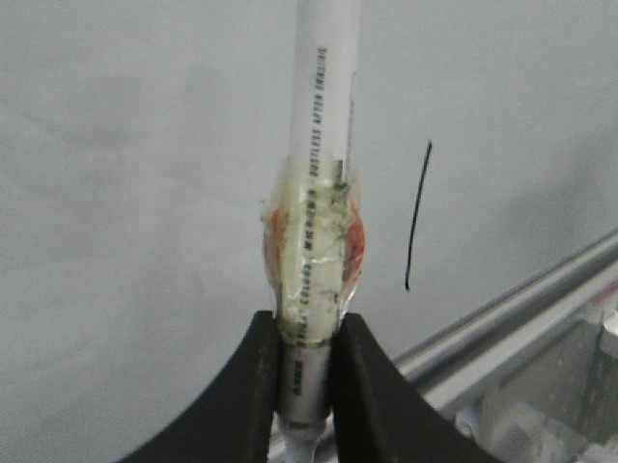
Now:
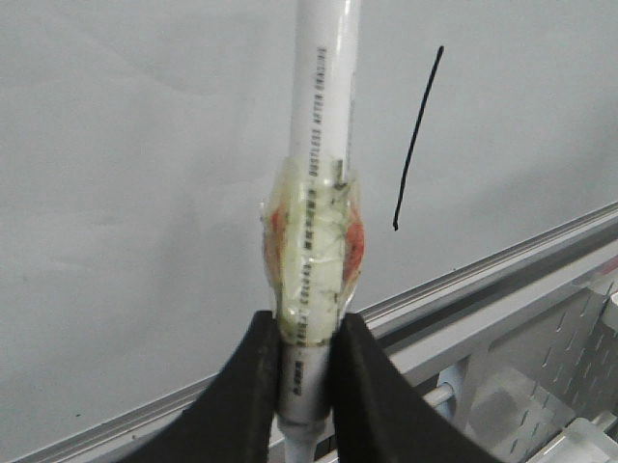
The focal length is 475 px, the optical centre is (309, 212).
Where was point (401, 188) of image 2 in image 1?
[409, 254]
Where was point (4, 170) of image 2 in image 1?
[107, 286]
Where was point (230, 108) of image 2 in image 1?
hidden
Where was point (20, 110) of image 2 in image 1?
[120, 239]
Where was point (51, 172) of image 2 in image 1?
[141, 282]
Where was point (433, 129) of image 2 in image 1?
[431, 202]
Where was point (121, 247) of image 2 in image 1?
[190, 335]
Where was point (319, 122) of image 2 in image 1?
moved
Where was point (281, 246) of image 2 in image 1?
moved
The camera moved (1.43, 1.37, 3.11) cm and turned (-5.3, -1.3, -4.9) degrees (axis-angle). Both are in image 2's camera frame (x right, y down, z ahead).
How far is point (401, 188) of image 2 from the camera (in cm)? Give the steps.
Match in image 1: (409, 254)
Lens distortion: small
Corrected for the turn = (409, 254) rotated by (5.3, 1.3, 4.9) degrees = (418, 219)
Parallax in y = 219 − 188 = 31 px
Pixels from centre = 219 − 212 = 7 px
Depth = (focal length × move down − pixels from centre × move ahead) ÷ parallax = (475 × 1.37 − 7 × 3.11) ÷ 31 = (650.75 − 21.77) ÷ 31 = 628.98 ÷ 31 = 20.3 cm
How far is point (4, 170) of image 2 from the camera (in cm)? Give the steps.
Match in image 1: (107, 286)
Lens distortion: small
Corrected for the turn = (107, 286) rotated by (5.3, 1.3, 4.9) degrees = (118, 224)
Parallax in x = 118 − 4 = 114 px
Pixels from centre = 118 − 309 = -191 px
Depth = (focal length × move right − pixels from centre × move ahead) ÷ parallax = (475 × 1.43 − (-191) × 3.11) ÷ 114 = (679.25 − (-594.01)) ÷ 114 = 1273.26 ÷ 114 = 11.2 cm
